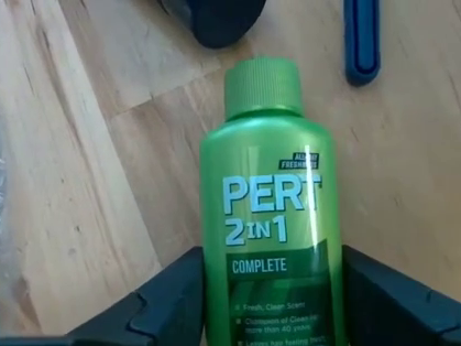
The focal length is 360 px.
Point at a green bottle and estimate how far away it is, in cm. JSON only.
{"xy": [272, 242], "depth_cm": 7.9}
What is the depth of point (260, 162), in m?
0.081
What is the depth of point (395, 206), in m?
0.102
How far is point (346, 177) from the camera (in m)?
0.104
